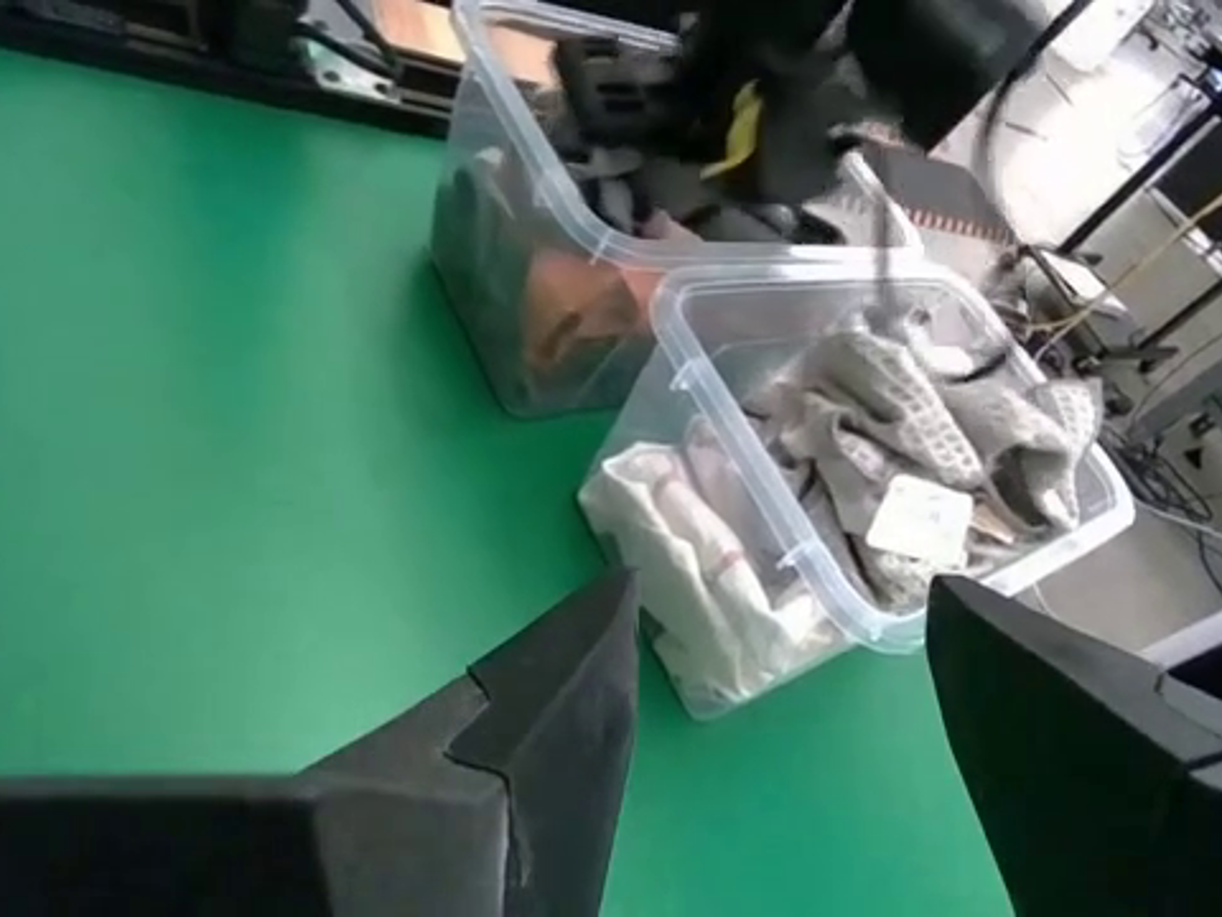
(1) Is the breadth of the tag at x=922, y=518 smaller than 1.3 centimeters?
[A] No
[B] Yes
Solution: A
